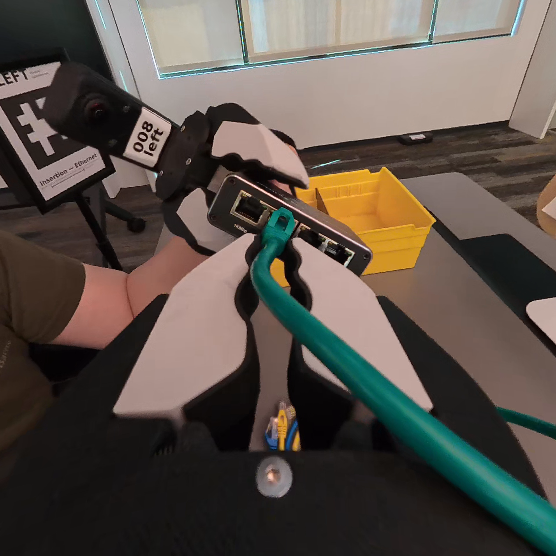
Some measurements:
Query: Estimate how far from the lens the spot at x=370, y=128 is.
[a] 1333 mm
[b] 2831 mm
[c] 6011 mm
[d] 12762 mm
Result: [b] 2831 mm
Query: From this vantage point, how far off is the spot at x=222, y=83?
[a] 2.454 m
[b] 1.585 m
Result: [a] 2.454 m
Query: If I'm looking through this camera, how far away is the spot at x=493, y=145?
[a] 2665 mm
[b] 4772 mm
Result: [a] 2665 mm
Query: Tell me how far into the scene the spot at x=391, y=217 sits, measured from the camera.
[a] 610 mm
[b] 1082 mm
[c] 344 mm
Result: [a] 610 mm
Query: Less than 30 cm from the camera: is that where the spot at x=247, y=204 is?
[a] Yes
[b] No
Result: [a] Yes
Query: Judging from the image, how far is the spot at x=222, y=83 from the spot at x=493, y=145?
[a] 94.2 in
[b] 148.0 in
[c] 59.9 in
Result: [a] 94.2 in
